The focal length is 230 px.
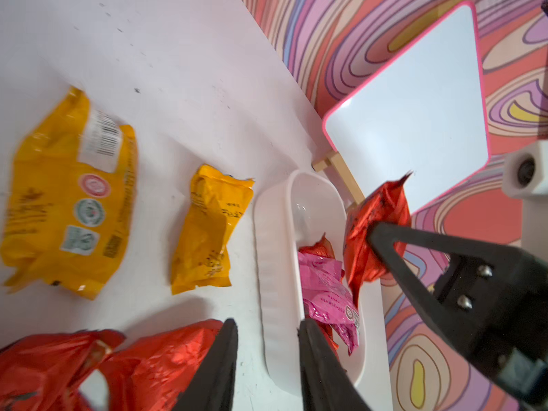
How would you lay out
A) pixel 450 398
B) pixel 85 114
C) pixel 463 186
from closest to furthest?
1. pixel 85 114
2. pixel 450 398
3. pixel 463 186

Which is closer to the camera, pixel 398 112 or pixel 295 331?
pixel 295 331

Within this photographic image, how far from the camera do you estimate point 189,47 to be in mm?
268

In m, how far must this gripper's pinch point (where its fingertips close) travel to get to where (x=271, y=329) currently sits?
0.168

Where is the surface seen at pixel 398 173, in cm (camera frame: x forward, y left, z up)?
(50.1, -26.7, 6.5)

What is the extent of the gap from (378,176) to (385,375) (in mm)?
424

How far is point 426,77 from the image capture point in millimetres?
402

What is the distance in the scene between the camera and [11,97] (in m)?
0.137

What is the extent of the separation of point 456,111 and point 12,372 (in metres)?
0.631

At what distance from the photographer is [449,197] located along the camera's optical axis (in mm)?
717

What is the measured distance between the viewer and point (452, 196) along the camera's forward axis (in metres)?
0.713

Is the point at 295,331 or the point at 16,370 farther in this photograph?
the point at 295,331

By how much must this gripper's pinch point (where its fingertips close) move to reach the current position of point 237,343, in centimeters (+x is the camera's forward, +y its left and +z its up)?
(-0.1, 1.3, -0.4)

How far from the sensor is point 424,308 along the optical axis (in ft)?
0.501

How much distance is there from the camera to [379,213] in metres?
0.173

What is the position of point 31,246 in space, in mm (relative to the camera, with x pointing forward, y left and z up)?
(102, 111, -18)

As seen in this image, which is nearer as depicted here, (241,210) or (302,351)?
(302,351)

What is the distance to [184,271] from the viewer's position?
7.13 inches

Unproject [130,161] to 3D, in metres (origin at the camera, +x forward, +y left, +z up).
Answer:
(0.153, 0.098, 0.028)

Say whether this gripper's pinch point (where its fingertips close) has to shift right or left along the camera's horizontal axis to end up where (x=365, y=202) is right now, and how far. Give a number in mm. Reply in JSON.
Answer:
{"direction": "right", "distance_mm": 71}

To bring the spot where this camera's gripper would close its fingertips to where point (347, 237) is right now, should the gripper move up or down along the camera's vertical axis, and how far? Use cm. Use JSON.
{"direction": "up", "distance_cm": 2.6}

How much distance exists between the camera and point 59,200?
114 millimetres

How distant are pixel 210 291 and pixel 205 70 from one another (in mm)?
243

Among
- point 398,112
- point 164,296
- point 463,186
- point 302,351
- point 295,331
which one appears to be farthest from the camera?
point 463,186

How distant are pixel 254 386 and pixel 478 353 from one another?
196mm

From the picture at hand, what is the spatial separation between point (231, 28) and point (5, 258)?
374 mm

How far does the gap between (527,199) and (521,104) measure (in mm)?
567
